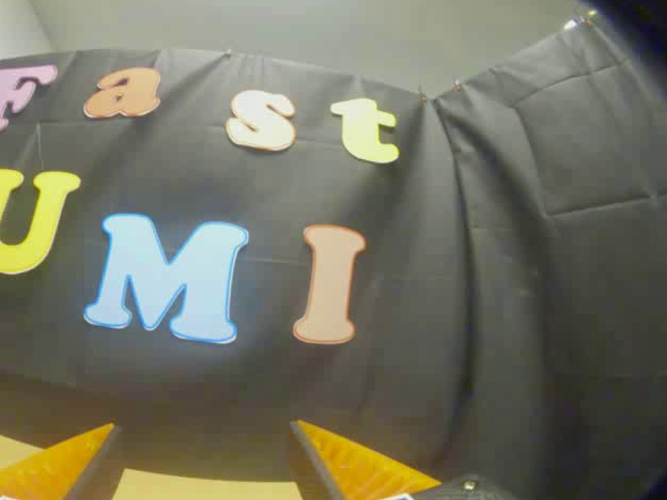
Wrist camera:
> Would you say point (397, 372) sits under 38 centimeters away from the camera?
no
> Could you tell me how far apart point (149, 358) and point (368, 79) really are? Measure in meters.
1.071 meters or so.
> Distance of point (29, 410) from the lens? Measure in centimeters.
Somewhere near 40.6 centimeters.
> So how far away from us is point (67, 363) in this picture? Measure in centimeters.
It's 47.7 centimeters away.
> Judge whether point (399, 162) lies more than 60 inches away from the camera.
no
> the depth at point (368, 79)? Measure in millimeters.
982 millimeters.
